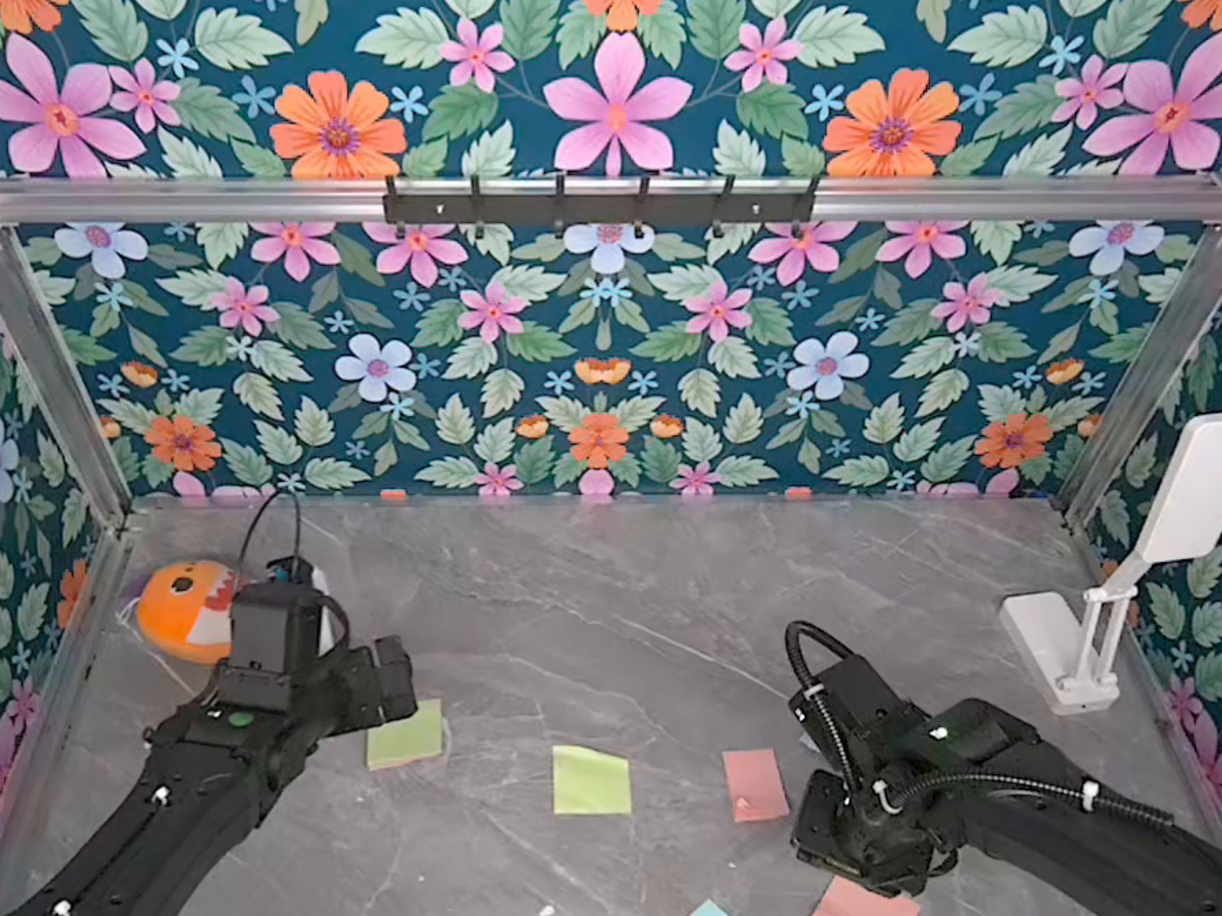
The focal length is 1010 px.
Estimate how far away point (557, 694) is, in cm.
105.7
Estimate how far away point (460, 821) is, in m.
0.969
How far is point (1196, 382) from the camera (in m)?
1.062
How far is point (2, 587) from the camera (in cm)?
103.8
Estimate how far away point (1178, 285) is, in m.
1.029
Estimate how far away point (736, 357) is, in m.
1.115
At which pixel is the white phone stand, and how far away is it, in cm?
(1072, 667), 101.3 cm
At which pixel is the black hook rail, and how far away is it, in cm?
(409, 201), 93.6 cm
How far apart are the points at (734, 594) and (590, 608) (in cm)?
16.7
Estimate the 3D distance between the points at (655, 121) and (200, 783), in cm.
69.7
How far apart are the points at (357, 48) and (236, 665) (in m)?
0.542
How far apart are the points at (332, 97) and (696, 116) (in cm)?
32.2
